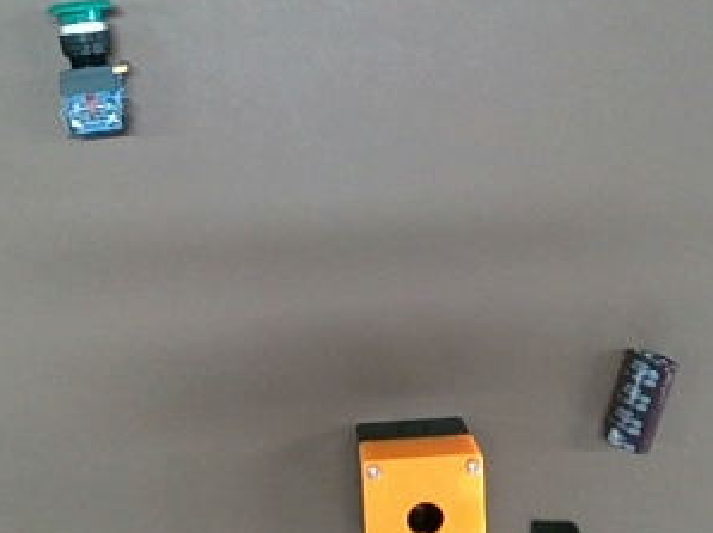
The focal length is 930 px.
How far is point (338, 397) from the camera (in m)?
0.60
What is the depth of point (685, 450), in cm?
61.6
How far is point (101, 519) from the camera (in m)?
0.61
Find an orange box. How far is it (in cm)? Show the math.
Pixel: (419, 467)
Opposite edges: (361, 504), (483, 496)
Size in the image = sqrt((483 - 361)^2 + (504 - 496)^2) = 122 px
Real size ≈ 7.4 cm
Distance = focal length * real size / size in the image = 930 * 7.4 / 122 = 56.4 cm
